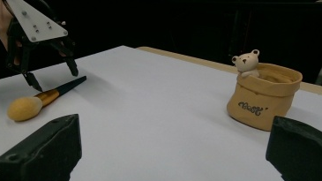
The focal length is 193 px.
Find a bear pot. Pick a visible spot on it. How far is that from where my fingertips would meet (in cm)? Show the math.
Where the fingertips would meet: at (169, 117), depth ~ 11.2 cm
Bear pot: at (263, 94), depth ~ 24.9 cm
Ahead = object depth - fingertip depth = 24.9 - 11.2 = 13.7 cm
Right of the fingertips ~ 13.4 cm
Down from the fingertips ~ -2.1 cm
Total distance = sqrt(ahead**2 + right**2 + down**2) = sqrt(13.7**2 + 13.4**2 + (-2.1)**2) = 19.3 cm
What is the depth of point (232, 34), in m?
1.624
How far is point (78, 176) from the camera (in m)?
0.224
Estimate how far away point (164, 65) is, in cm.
52.1
